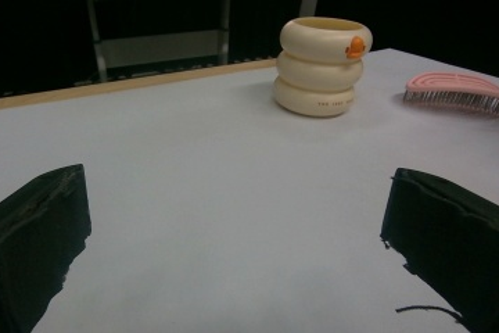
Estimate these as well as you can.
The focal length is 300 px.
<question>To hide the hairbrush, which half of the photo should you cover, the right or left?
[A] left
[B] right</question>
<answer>[B] right</answer>
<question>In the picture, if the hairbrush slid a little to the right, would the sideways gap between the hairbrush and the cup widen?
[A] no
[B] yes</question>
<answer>[B] yes</answer>
